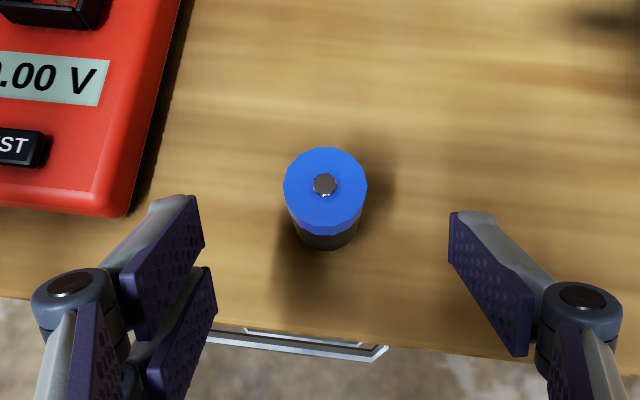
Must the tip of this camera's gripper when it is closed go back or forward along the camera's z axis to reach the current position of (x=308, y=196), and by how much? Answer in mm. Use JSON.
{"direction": "forward", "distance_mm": 35}

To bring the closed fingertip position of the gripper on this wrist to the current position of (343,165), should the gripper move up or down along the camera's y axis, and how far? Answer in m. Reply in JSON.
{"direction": "up", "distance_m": 0.034}

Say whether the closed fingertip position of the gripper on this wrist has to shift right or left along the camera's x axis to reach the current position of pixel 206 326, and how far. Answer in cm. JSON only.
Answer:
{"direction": "left", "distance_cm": 3.9}

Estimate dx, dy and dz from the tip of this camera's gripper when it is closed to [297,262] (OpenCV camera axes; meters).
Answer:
(-0.014, 0.011, 0.086)

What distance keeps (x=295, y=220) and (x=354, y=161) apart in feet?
0.115

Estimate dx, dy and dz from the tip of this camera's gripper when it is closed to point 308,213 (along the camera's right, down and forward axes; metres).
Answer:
(-0.007, -0.015, 0.033)

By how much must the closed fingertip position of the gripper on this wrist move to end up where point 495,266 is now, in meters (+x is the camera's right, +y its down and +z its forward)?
(0.041, -0.004, -0.023)

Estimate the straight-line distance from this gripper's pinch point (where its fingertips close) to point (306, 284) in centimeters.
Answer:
8.6

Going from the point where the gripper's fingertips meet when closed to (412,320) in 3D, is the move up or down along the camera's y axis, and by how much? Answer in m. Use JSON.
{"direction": "down", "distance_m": 0.038}

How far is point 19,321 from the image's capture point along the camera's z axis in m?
1.095

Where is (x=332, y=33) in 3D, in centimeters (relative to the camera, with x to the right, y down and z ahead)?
(0.7, -9.9, 25.4)

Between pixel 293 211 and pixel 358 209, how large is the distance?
25 millimetres

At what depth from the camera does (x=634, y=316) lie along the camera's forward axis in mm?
206

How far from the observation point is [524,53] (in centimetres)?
24.7

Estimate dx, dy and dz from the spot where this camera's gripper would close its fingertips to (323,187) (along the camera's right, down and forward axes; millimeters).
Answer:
(-2, -25, 34)

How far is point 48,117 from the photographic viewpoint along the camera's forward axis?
21.0 centimetres

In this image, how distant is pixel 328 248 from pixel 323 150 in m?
0.059

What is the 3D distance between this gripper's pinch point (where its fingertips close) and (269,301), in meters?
0.091

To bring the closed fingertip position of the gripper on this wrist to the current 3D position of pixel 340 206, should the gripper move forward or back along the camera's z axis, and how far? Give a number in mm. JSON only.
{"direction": "forward", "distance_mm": 33}

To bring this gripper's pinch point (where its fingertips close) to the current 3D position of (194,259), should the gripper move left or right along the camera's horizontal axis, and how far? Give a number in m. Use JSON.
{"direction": "left", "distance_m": 0.041}
